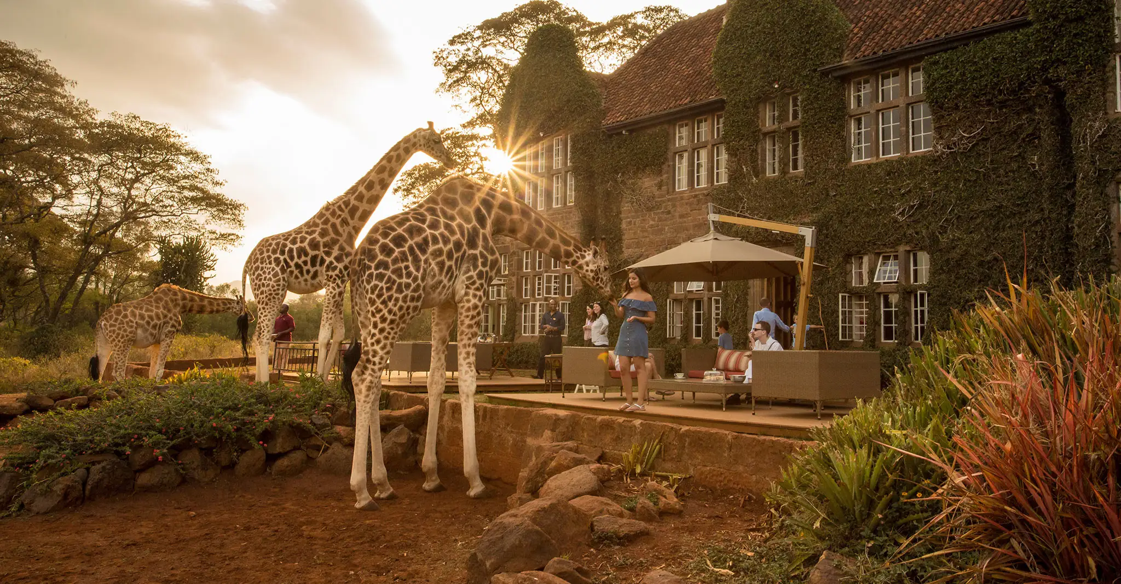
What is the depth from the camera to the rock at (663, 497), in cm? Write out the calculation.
Opposite edges: (651, 481), (675, 514)
Real span across the line of sight ~ 33.0 cm
Span in pixels = sqrt((675 - 651)**2 + (514 - 481)**2) = 41 px
Focal length ~ 790 px
Distance = focal length * real span / span in pixels = 790 * 33.0 / 41 = 635.9 cm
